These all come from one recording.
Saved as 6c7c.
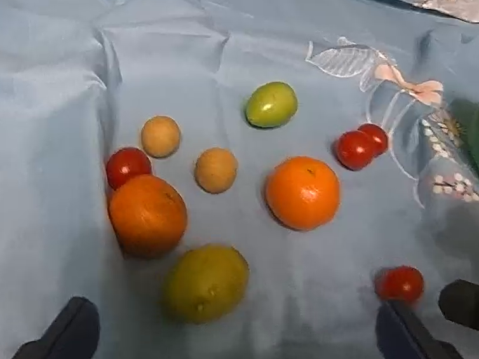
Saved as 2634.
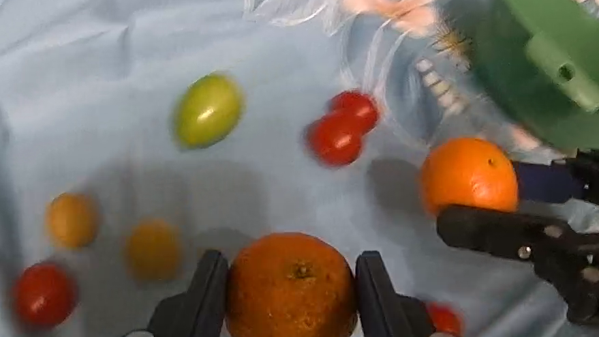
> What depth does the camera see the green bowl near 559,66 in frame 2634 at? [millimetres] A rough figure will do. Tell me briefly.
I'd estimate 242mm.
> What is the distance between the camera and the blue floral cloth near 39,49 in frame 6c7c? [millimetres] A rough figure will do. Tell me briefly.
Its depth is about 242mm.
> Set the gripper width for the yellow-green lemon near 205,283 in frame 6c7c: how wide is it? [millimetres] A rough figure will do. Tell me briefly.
Just about 38mm.
